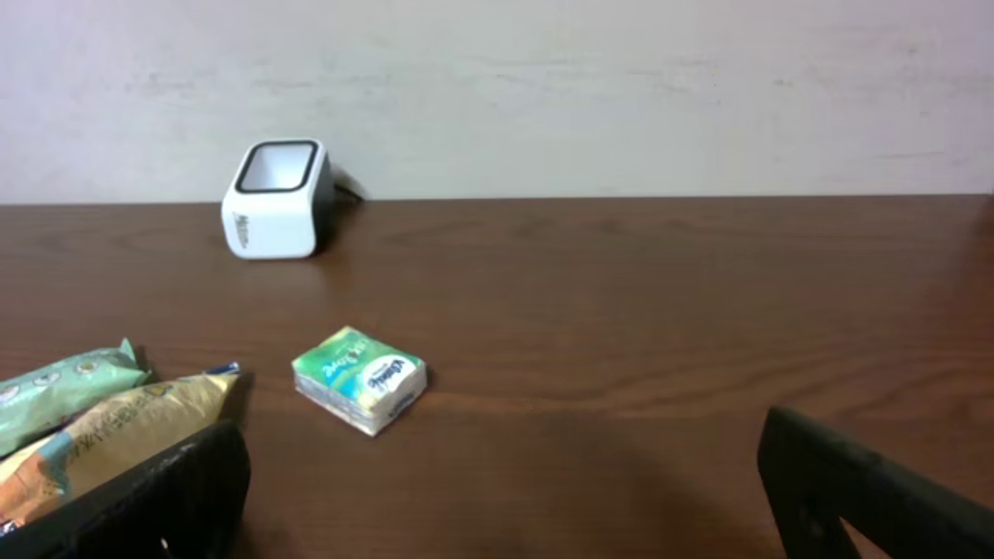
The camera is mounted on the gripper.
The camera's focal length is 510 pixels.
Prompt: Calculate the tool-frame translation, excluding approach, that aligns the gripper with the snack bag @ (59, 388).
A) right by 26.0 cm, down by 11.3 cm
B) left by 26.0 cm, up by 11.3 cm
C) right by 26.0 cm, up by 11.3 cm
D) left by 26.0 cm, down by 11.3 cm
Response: D) left by 26.0 cm, down by 11.3 cm

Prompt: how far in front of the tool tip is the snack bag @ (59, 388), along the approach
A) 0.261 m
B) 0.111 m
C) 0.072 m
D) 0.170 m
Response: D) 0.170 m

